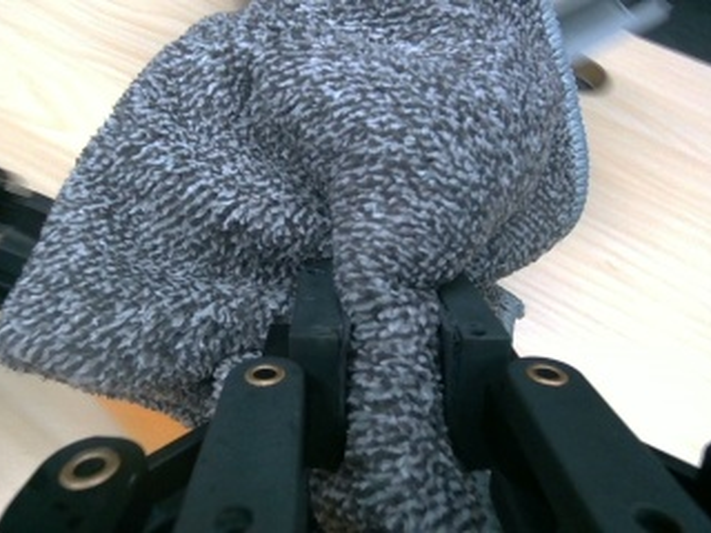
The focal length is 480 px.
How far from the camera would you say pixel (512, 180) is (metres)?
The depth is 0.089 metres.
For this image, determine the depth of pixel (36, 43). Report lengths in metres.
Close to 0.341 metres.
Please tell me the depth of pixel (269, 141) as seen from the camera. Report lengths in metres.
Estimated at 0.092 metres.
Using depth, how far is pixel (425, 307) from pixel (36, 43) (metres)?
0.394 metres or so.
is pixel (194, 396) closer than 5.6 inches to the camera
yes
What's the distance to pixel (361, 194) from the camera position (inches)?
Roughly 3.4 inches from the viewpoint.
